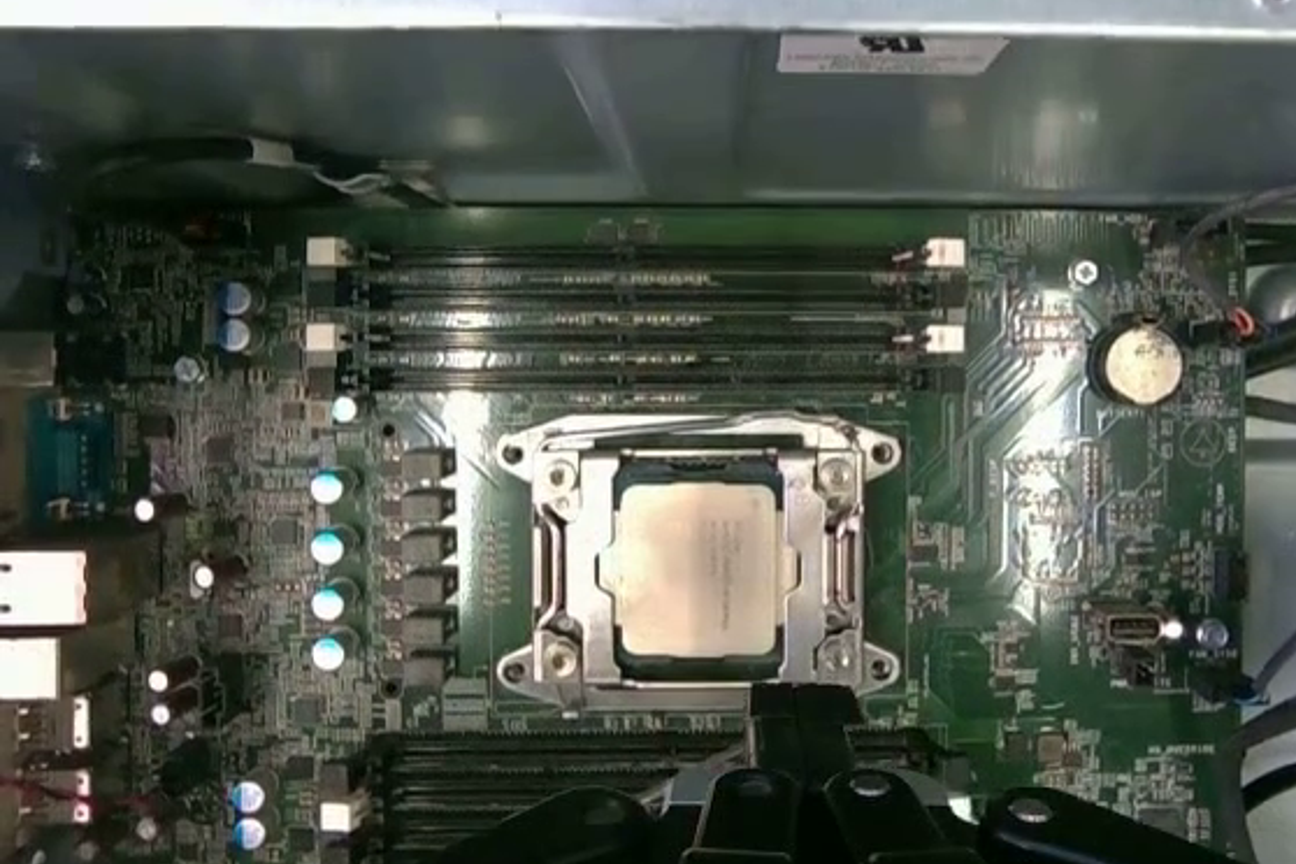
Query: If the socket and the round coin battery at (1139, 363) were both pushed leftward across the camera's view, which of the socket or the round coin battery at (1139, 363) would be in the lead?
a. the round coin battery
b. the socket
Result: b.
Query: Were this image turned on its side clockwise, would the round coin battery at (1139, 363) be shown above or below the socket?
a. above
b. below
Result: b.
